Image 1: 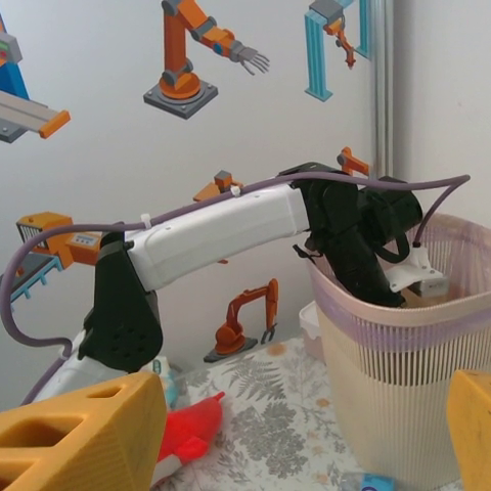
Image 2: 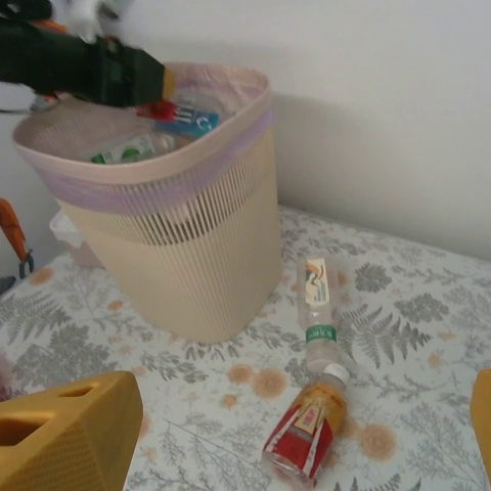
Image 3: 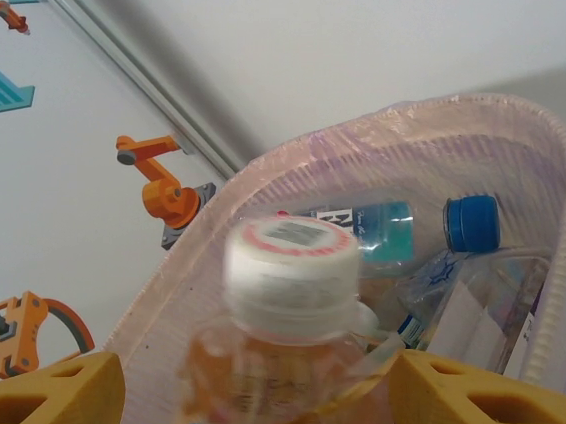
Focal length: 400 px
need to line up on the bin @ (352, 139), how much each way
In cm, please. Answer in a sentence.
To line the gripper up with the bin @ (352, 139), it should move 6.4 cm right and 1.0 cm up.
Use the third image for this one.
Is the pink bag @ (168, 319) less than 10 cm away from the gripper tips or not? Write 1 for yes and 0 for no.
0
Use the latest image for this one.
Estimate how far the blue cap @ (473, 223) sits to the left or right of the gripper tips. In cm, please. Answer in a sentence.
In the left-right direction, the blue cap @ (473, 223) is displaced from the claw by 11.6 cm right.
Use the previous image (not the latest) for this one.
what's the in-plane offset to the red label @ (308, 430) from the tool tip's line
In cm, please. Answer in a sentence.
Aligning the claw with the red label @ (308, 430) in the gripper frame takes 0.4 cm right and 27.5 cm down.
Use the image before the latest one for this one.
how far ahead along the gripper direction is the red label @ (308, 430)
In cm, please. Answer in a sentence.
The approach depth from the fingertips to the red label @ (308, 430) is about 21.2 cm.
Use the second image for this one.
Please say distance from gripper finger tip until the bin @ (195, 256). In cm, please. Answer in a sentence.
Measured from the fingertips, the bin @ (195, 256) is 36.9 cm away.
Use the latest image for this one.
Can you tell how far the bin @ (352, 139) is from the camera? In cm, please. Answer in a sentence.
The photo places the bin @ (352, 139) at a depth of 25.8 cm.
